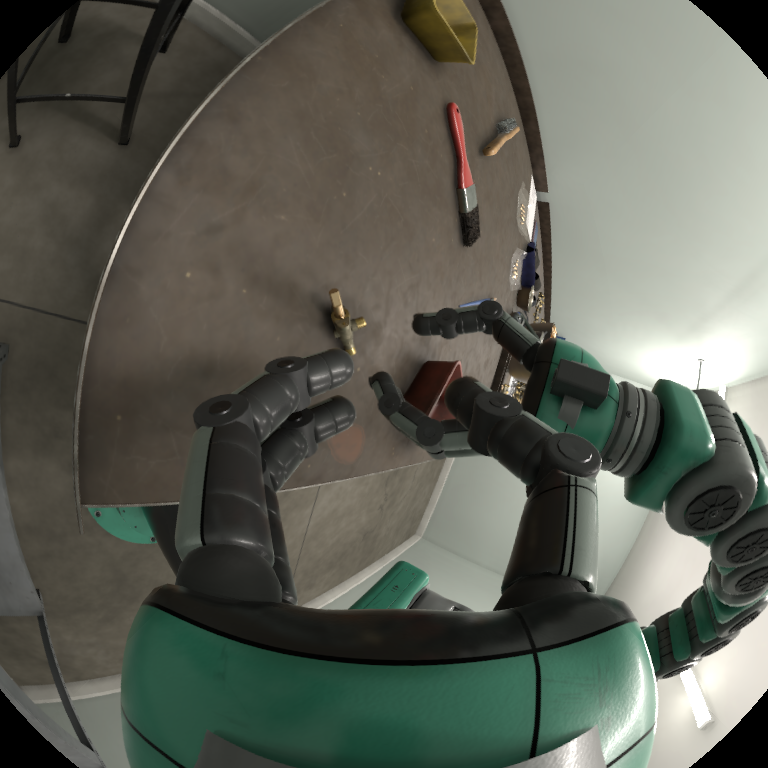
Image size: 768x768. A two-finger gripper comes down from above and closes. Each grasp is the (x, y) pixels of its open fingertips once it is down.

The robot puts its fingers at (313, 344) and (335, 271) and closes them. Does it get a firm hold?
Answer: Yes

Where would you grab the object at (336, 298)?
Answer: [[312, 315], [345, 295]]

